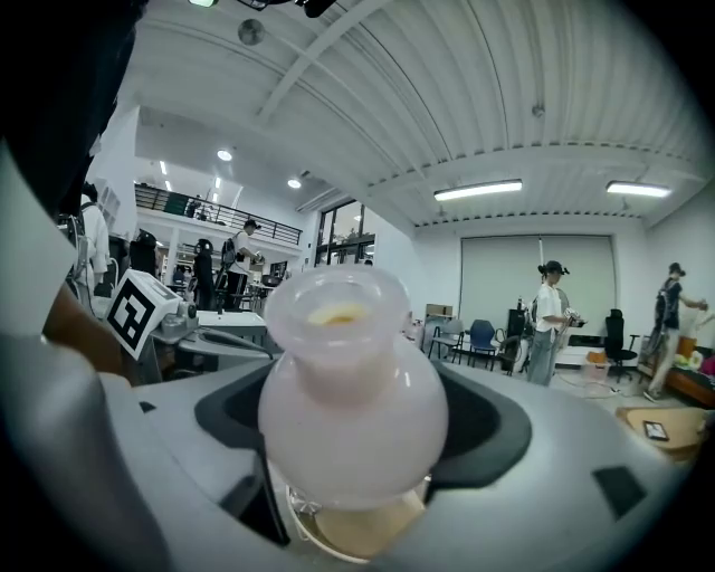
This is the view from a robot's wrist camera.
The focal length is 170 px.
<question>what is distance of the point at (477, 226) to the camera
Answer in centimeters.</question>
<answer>309.0 centimeters.</answer>
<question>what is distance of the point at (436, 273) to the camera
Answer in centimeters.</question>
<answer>372.7 centimeters.</answer>
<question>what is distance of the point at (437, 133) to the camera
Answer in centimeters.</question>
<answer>136.9 centimeters.</answer>
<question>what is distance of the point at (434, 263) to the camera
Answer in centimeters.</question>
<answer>377.5 centimeters.</answer>
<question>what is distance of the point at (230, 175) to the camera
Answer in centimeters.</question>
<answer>528.8 centimeters.</answer>
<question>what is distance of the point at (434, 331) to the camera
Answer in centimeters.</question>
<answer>304.5 centimeters.</answer>
